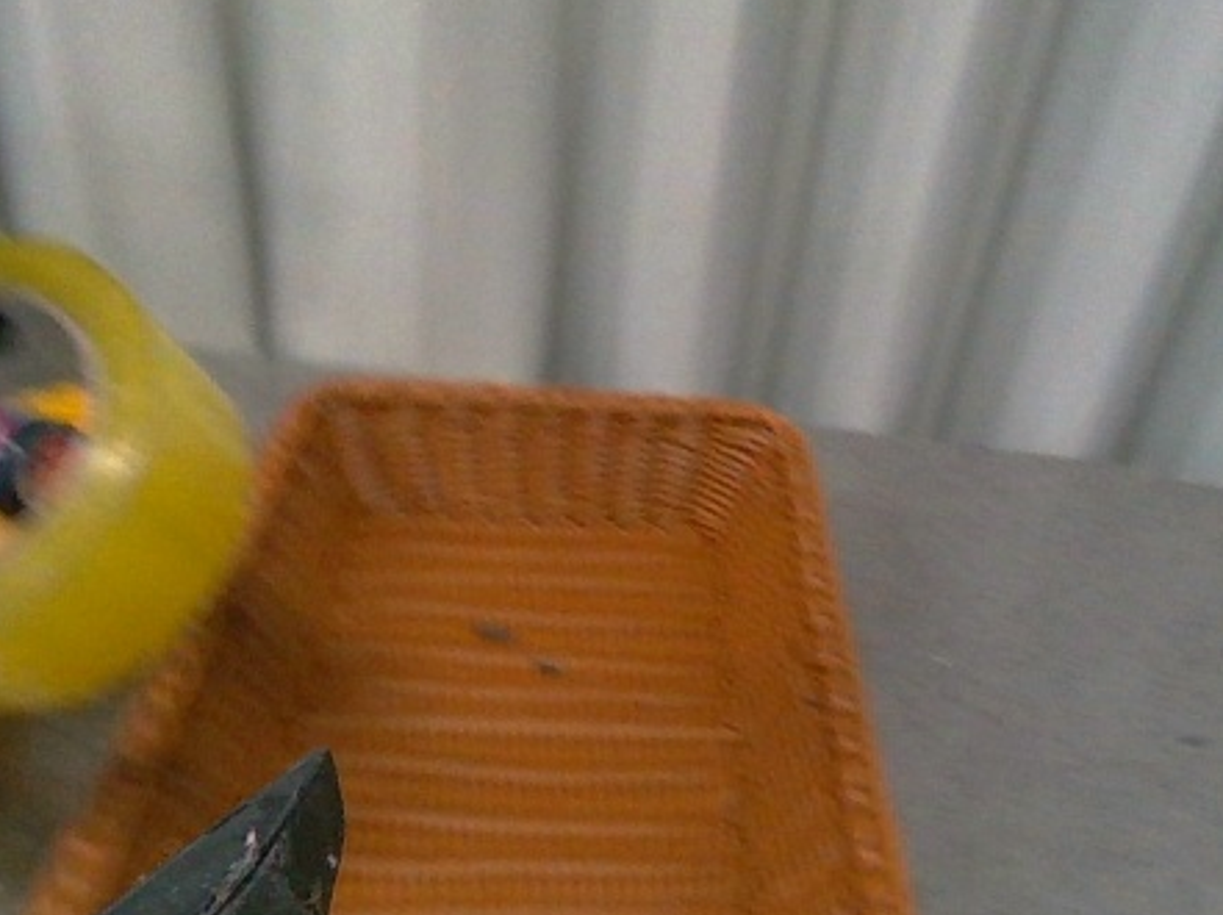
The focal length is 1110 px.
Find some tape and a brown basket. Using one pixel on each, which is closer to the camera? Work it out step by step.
Tape: pixel (54, 619), depth ≈ 24.4 cm
Brown basket: pixel (547, 611), depth ≈ 49.5 cm
Depths: 24.4 < 49.5
Closer: tape
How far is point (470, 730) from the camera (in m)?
0.433
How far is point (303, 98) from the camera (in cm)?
59.0
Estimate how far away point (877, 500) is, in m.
0.633
